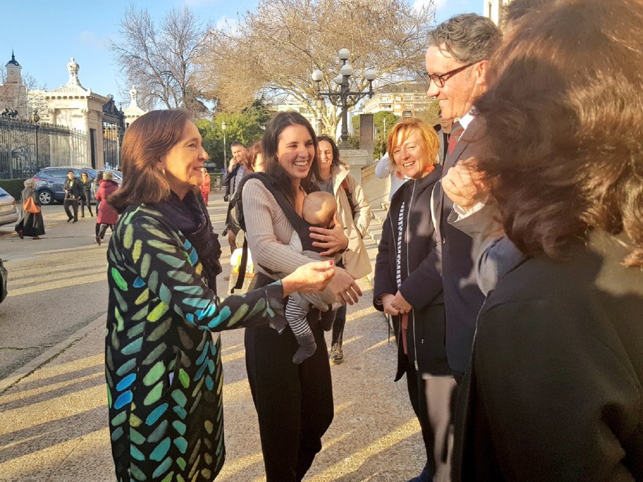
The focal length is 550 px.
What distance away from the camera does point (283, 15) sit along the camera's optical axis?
30021 mm

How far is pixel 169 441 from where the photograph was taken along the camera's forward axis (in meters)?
2.06

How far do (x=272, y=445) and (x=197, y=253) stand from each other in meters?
1.04

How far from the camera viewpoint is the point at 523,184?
93 cm

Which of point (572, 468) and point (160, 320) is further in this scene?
point (160, 320)

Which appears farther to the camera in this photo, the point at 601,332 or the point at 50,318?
the point at 50,318

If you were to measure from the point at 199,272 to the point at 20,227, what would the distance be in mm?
14603

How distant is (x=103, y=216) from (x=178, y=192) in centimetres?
1124

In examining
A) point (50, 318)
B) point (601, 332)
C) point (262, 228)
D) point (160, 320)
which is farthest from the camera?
point (50, 318)

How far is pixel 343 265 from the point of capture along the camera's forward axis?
10.6 feet

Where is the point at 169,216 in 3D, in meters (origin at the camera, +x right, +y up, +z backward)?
(-0.57, 0.09, -2.05)

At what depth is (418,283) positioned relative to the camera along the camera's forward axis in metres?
2.62

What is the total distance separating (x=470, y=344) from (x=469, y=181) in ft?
3.16

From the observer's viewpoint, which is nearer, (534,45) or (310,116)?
(534,45)

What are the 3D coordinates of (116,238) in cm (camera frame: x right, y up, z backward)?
(-76, 1, -202)

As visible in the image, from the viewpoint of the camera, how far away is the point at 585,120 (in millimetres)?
854

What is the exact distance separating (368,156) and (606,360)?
61.5 ft

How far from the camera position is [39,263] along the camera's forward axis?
11010 mm

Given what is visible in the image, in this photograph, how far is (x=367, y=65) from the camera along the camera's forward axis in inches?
1256

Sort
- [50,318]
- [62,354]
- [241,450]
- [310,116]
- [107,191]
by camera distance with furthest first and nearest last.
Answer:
[310,116] > [107,191] > [50,318] > [62,354] > [241,450]

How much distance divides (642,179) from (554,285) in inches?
8.5

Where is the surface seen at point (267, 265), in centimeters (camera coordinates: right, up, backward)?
(-24, -11, -247)

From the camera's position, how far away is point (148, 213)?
2.00 meters
